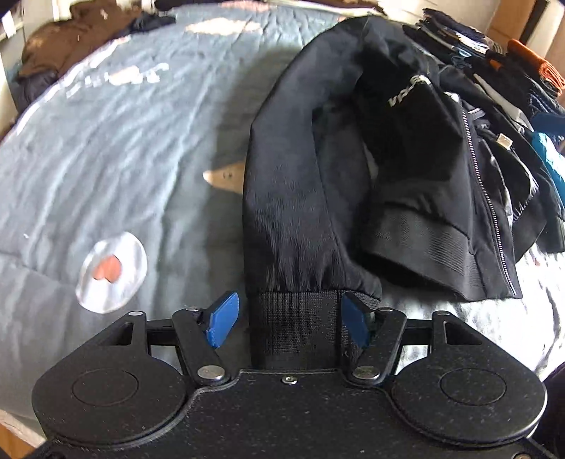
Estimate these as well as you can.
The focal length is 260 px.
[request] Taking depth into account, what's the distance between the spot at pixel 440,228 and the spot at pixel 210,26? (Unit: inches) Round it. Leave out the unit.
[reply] 30
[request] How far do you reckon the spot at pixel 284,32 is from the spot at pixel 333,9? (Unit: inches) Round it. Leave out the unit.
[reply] 26
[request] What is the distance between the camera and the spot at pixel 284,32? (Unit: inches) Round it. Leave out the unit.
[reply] 23
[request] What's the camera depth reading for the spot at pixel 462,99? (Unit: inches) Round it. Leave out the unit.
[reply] 15
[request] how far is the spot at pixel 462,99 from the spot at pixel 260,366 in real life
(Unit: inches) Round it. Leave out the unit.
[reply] 22
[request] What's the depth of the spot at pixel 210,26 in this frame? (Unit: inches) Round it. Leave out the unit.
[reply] 22
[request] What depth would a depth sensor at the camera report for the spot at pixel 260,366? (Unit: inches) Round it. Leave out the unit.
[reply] 6
